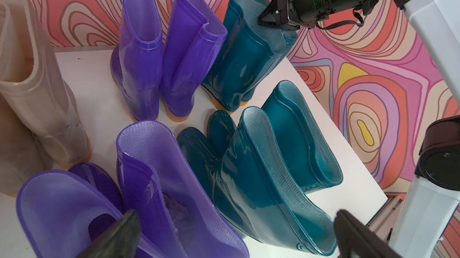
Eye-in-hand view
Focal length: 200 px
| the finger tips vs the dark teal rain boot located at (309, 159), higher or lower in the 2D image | lower |
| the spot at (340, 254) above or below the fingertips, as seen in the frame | below |
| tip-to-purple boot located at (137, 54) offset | 14.2 cm left, 2.6 cm up, 22.8 cm forward |
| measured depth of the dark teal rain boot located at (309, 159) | 29.6 cm |
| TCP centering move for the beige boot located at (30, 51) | 21.9 cm left, 4.4 cm up |
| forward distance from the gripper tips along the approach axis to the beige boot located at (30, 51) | 15.3 cm |
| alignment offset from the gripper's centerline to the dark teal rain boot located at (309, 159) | 10.9 cm right, 10.7 cm down |
